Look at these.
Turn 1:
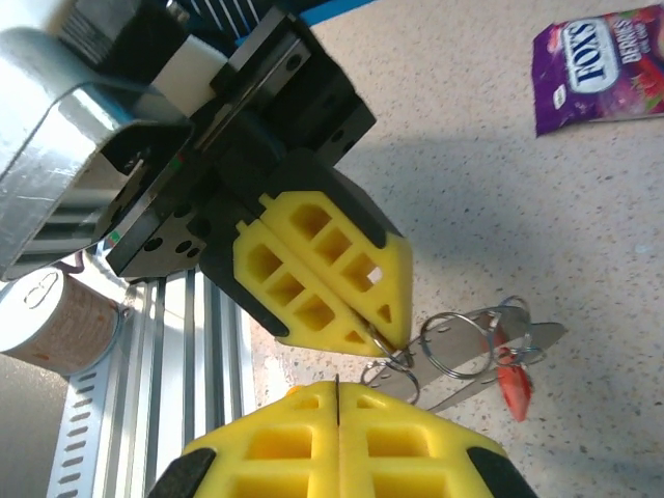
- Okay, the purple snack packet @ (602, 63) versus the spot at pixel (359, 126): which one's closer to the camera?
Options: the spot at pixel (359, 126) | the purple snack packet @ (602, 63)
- the spot at pixel (359, 126)
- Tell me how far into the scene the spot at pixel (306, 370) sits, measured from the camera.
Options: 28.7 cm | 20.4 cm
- 28.7 cm
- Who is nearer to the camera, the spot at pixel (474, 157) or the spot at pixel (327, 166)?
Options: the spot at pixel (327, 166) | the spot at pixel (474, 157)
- the spot at pixel (327, 166)
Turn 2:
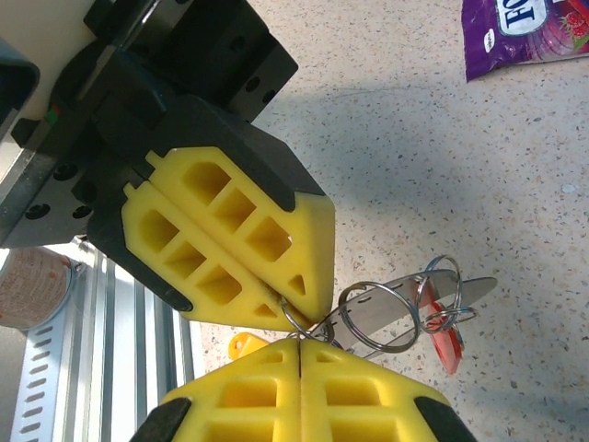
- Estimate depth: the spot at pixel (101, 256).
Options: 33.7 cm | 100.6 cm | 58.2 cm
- 33.7 cm
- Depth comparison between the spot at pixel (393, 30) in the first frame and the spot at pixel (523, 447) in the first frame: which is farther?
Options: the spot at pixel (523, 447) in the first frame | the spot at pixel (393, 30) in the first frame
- the spot at pixel (393, 30) in the first frame
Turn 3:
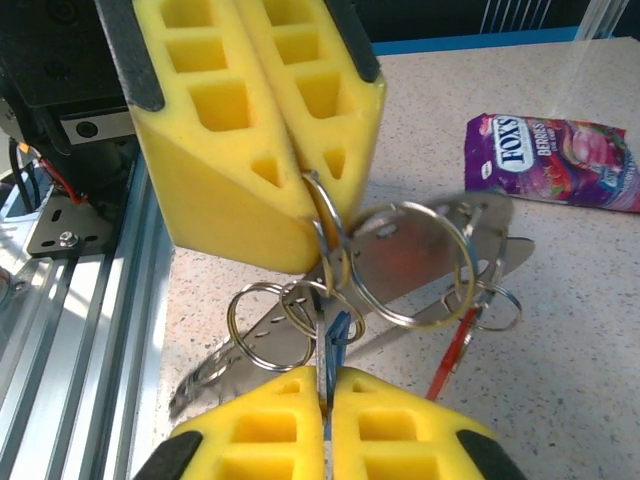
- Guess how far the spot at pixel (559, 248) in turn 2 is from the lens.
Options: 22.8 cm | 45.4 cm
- 22.8 cm
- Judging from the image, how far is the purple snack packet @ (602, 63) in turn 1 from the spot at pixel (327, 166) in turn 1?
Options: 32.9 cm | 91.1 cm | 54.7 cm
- 32.9 cm
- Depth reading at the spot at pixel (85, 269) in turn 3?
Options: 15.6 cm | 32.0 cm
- 32.0 cm
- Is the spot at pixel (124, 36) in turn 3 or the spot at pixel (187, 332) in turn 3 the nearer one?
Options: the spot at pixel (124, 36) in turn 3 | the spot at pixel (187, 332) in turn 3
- the spot at pixel (124, 36) in turn 3
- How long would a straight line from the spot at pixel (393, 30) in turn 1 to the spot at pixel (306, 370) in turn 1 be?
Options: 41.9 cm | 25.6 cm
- 41.9 cm
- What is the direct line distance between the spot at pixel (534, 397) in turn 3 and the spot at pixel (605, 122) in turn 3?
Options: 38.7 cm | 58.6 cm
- 38.7 cm
